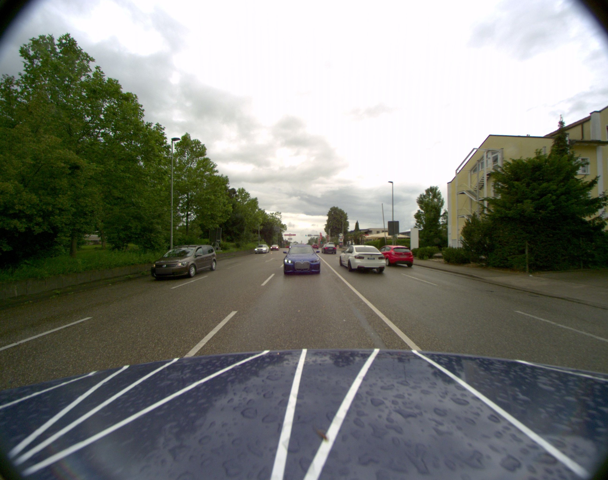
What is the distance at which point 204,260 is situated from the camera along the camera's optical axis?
11.8 meters

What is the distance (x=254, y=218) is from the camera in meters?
38.6

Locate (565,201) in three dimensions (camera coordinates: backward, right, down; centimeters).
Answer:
(-975, 1188, -187)

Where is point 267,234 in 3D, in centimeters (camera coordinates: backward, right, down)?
(-6194, -1099, -235)

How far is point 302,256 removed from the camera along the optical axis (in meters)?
11.2

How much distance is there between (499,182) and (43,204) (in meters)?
19.3

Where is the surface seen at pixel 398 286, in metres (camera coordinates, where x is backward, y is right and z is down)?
(-8.22, 3.59, 1.70)

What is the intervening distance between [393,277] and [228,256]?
20.1 meters

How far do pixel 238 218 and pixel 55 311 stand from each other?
24.8 m

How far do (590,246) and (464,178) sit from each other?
23.8m

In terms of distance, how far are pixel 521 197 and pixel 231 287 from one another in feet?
45.3

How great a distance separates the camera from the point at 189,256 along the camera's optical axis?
10.8 meters

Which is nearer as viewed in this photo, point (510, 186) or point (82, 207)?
point (82, 207)

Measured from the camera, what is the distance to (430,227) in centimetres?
3745

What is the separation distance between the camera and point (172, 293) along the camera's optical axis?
766 cm

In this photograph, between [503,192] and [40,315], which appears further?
[503,192]

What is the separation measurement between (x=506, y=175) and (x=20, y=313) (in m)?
19.9

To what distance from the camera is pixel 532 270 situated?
33.0 feet

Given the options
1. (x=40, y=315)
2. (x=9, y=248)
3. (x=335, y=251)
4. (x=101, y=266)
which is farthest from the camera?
(x=335, y=251)

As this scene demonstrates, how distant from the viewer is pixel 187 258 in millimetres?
10670

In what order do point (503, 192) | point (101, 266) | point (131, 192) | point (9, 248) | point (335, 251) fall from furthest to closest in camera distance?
point (335, 251) → point (131, 192) → point (503, 192) → point (101, 266) → point (9, 248)

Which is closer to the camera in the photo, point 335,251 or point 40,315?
point 40,315

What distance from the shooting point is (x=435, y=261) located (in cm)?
1732
